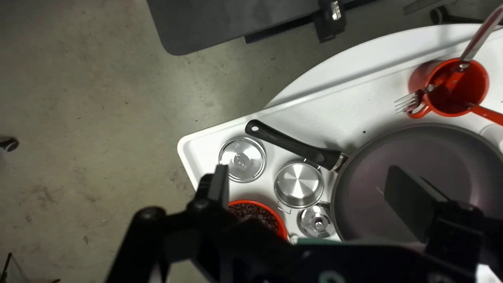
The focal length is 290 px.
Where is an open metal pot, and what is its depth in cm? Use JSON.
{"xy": [300, 184], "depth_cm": 59.8}
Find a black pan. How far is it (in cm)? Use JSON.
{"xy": [365, 169], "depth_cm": 57.6}
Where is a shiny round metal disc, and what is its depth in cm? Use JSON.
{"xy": [242, 159], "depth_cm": 58.5}
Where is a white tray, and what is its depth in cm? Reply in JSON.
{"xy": [338, 94], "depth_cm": 54.8}
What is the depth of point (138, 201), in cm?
159.5
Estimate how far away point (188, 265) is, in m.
1.675
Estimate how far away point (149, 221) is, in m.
0.102
